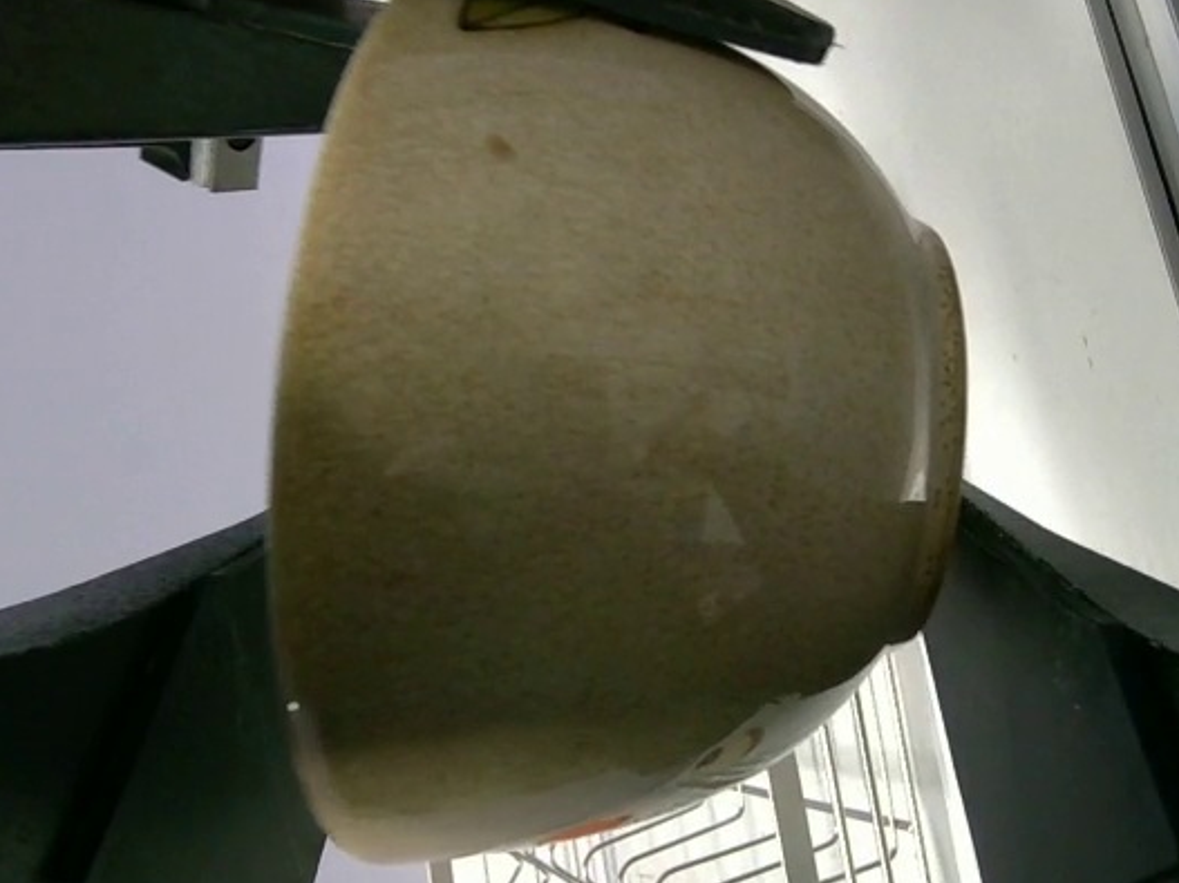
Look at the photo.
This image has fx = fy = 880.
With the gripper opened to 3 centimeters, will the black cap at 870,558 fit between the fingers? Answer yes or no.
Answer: no black cap in this image
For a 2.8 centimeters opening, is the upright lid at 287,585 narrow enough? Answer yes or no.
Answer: not in this picture
